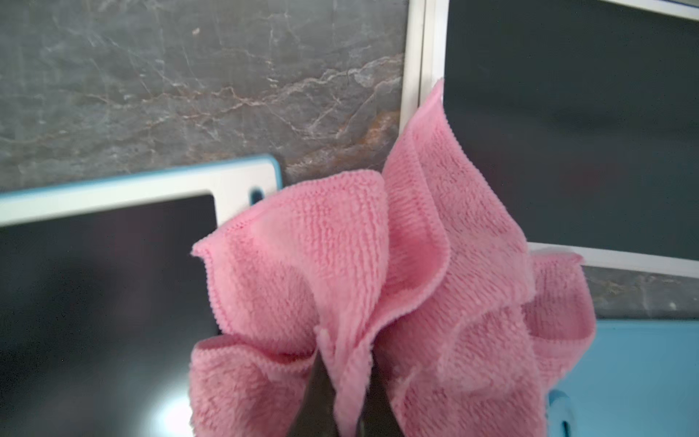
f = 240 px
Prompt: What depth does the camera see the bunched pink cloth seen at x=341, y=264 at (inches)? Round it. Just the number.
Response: 3

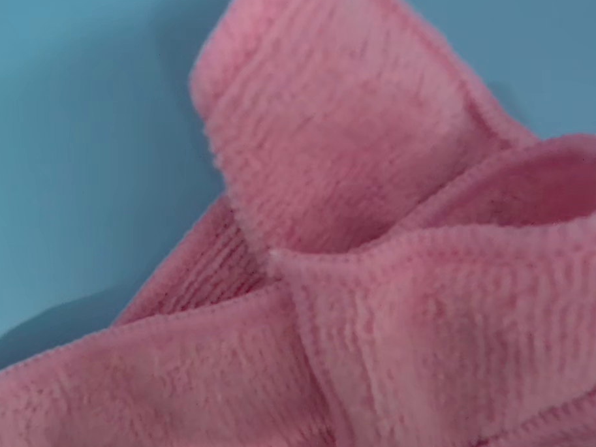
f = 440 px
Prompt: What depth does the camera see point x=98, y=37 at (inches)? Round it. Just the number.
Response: 4

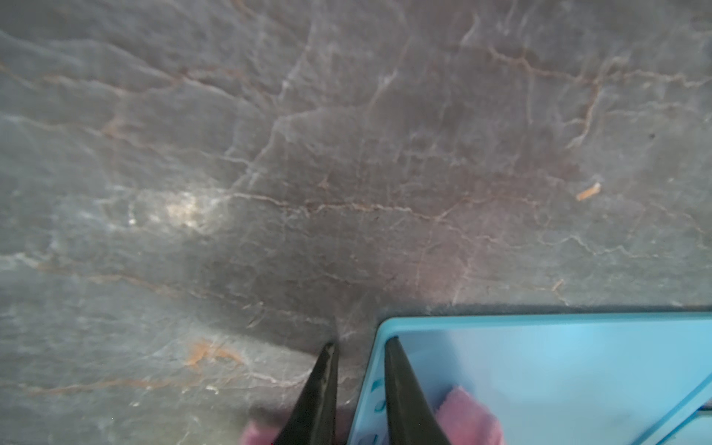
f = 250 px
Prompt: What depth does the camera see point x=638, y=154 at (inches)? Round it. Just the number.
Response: 3

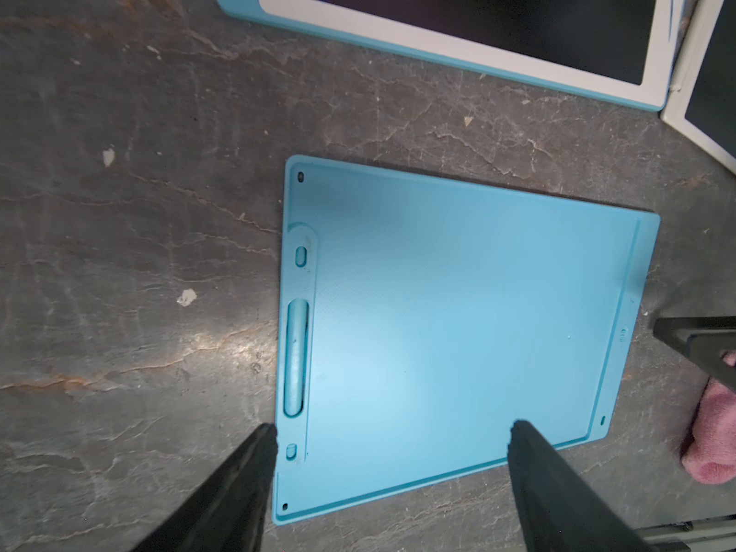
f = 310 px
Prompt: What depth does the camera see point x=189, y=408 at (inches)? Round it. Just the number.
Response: 6

